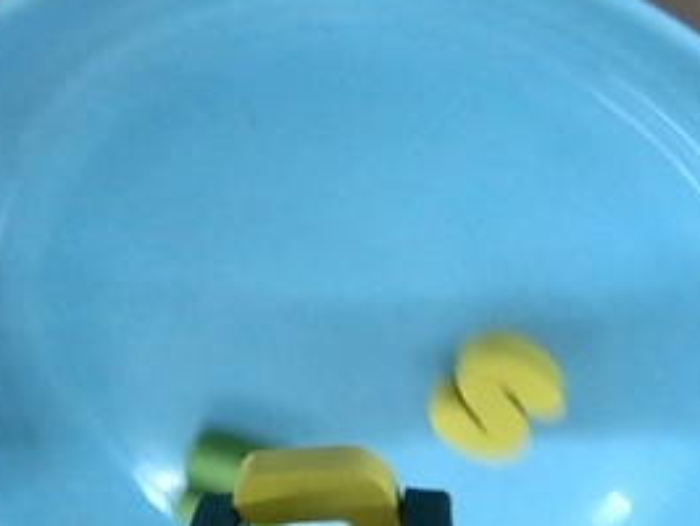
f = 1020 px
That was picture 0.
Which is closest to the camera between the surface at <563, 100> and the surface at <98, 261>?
Out of the surface at <563, 100> and the surface at <98, 261>, closest to the camera is the surface at <563, 100>.

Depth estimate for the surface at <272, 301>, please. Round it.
The surface at <272, 301> is at a depth of 20 centimetres.

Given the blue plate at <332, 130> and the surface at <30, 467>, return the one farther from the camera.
In terms of distance to the camera, between the blue plate at <332, 130> and the surface at <30, 467> the larger belongs to the surface at <30, 467>.

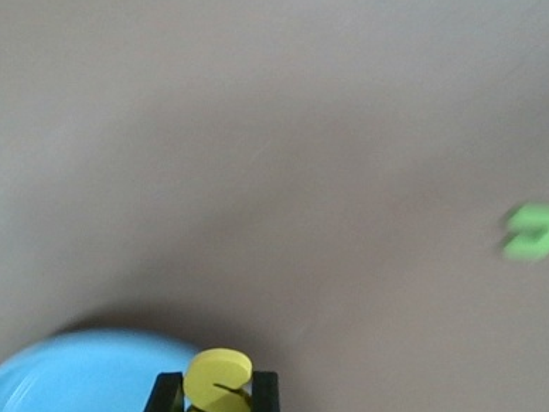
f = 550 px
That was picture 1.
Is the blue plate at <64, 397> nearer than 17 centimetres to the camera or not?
No.

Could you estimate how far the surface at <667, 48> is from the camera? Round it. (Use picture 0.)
The surface at <667, 48> has a depth from the camera of 14 centimetres.

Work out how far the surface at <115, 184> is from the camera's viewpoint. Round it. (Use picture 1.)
The camera is separated from the surface at <115, 184> by 28 centimetres.

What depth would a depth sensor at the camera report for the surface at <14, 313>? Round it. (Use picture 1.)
The estimated depth of the surface at <14, 313> from the camera is 31 centimetres.

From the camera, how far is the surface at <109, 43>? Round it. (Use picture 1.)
Relative to the camera, the surface at <109, 43> sits at a depth of 26 centimetres.

